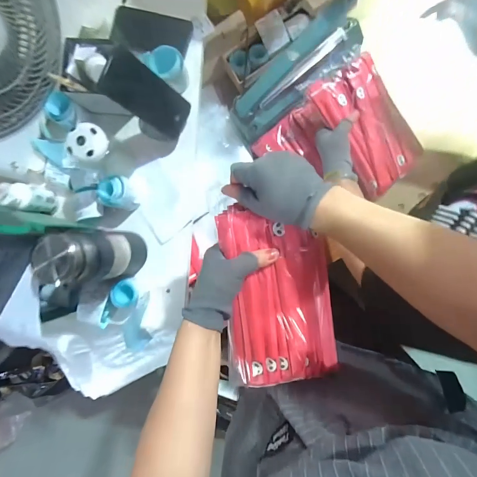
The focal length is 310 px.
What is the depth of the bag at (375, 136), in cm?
58.8
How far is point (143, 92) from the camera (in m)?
0.520
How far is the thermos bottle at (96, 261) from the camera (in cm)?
48.7
